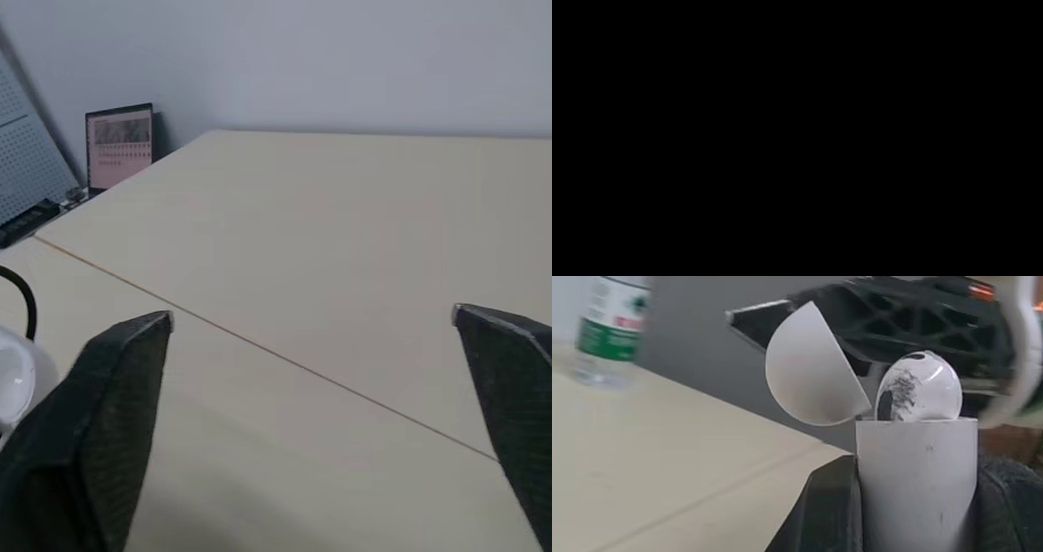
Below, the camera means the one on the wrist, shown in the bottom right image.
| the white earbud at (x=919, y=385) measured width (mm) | 14 |
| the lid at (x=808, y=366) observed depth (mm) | 104 |
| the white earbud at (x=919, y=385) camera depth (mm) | 85 |
